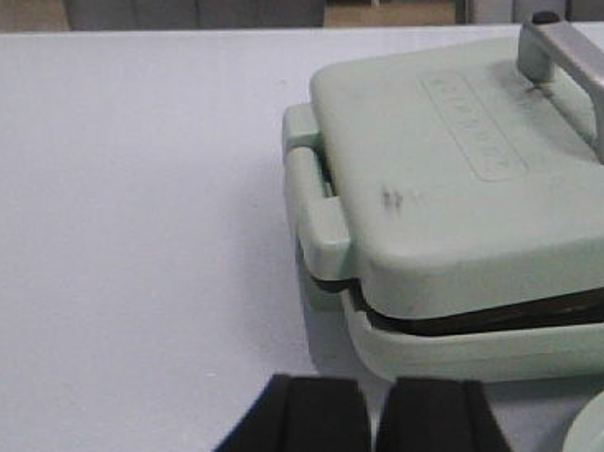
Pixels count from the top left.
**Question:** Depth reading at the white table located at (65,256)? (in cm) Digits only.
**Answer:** 54.7

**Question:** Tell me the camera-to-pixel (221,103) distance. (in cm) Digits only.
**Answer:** 75.3

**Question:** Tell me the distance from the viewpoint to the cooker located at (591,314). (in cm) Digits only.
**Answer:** 38.6

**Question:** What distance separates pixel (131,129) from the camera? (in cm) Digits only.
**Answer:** 70.7

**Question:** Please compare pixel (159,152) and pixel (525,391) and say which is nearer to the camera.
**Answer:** pixel (525,391)

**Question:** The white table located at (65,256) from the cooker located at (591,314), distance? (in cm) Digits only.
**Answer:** 33.7

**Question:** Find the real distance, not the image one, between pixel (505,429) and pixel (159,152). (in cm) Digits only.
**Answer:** 38.3

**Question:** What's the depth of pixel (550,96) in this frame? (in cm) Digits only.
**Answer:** 47.0

